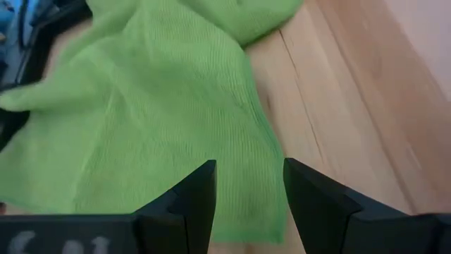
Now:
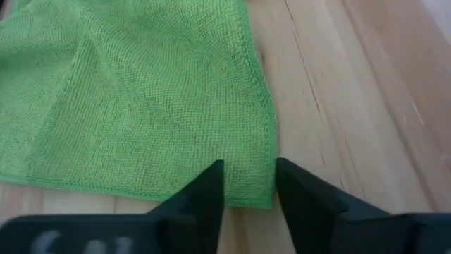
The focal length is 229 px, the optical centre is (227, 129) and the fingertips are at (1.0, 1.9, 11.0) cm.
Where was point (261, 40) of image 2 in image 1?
[267, 89]
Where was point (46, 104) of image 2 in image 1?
[86, 149]
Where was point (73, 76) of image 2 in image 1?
[108, 124]
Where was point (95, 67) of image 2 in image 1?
[125, 115]
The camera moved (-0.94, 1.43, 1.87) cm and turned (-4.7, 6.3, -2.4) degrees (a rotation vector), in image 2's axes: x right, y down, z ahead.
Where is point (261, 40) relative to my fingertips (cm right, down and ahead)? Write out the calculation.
In image 1: (267, 89)
Lens distortion: small
Corrected for the turn = (267, 89) rotated by (4.7, -6.3, 2.4) degrees = (244, 71)
Parallax in y = 71 − 40 = 31 px
Pixels from centre = 71 − 129 = -58 px
Depth = (focal length × move down − pixels from centre × move ahead) ÷ parallax = (229 × 1.43 − (-58) × 1.87) ÷ 31 = (327.47 − (-108.46)) ÷ 31 = 435.93 ÷ 31 = 14.1 cm
Right of the camera = (x − centre x) × depth ÷ focal length = (261 − 227) × 14.1 ÷ 229 = 2.1 cm
Down from the camera = (y − centre y) × depth ÷ focal length = (40 − 129) × 14.1 ÷ 229 = -5.5 cm
From the fingertips = (right, down, depth) − fingertips = (2.1, -5.5, 14.1) − (1.0, 1.9, 11.0) = (1.1, -7.4, 3.1) cm
Would the fingertips close on that exact spot? no
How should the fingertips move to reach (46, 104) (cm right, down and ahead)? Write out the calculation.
In image 1: (86, 149)
Lens distortion: small
Corrected for the turn = (86, 149) rotated by (4.7, -6.3, 2.4) degrees = (49, 124)
Parallax in y = 124 − 104 = 20 px
Pixels from centre = 124 − 129 = -5 px
Depth = (focal length × move down − pixels from centre × move ahead) ÷ parallax = (229 × 1.43 − (-5) × 1.87) ÷ 20 = (327.47 − (-9.35)) ÷ 20 = 336.82 ÷ 20 = 16.8 cm
Right of the camera ≈ -13.5 cm
Down from the camera ≈ -1.9 cm
From the fingertips = (right, down, depth) − fingertips = (-13.5, -1.9, 16.8) − (1.0, 1.9, 11.0) = (-14.5, -3.8, 5.8) cm
Would the fingertips close on that exact spot? no
